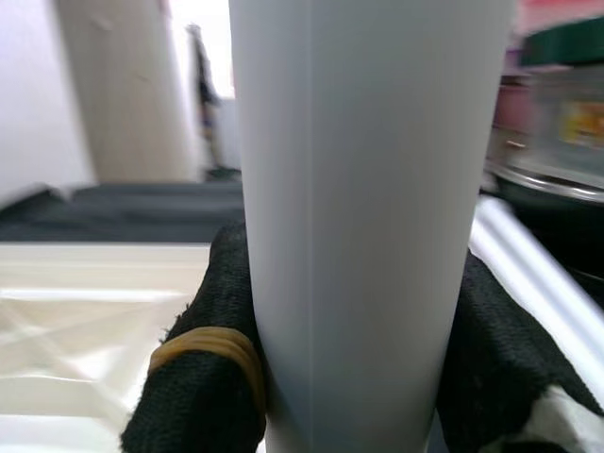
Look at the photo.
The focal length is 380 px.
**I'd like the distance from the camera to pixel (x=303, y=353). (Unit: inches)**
~2.2 in

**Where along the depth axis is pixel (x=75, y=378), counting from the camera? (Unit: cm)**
~29.1 cm

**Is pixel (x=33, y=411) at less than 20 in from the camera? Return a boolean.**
true

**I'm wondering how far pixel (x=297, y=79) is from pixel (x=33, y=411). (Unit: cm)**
~32.3 cm

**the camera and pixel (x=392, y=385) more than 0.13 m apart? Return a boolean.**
false

